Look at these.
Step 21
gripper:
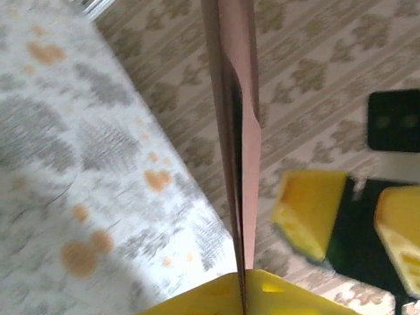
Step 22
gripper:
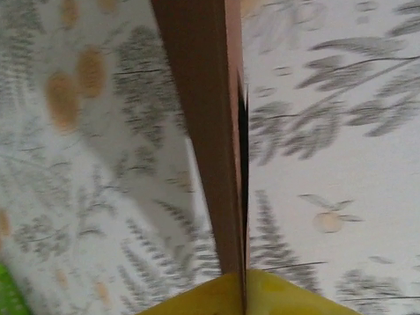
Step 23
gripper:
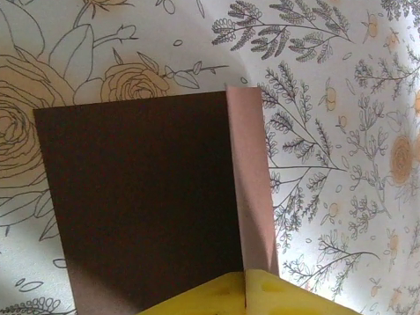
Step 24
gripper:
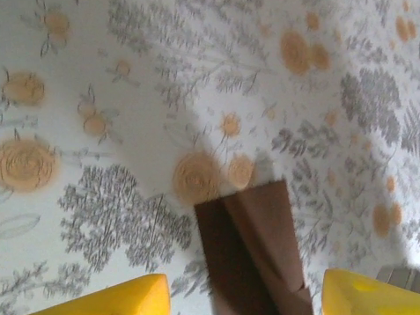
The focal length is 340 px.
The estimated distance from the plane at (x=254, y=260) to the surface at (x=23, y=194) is 16.4 cm.
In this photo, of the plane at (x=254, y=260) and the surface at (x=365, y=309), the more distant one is the plane at (x=254, y=260).
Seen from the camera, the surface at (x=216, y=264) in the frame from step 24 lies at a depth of 24.3 cm.
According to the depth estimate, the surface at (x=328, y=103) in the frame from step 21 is 64.2 cm from the camera.
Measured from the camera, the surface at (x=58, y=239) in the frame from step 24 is 18.7 cm away.
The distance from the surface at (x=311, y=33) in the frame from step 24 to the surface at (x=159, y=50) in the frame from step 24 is 18.7 cm.
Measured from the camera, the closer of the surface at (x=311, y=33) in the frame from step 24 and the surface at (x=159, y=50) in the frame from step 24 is the surface at (x=159, y=50) in the frame from step 24.
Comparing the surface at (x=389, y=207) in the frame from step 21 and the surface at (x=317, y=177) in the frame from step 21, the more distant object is the surface at (x=317, y=177) in the frame from step 21.
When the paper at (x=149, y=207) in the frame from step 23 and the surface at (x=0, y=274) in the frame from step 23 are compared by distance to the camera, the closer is the surface at (x=0, y=274) in the frame from step 23.
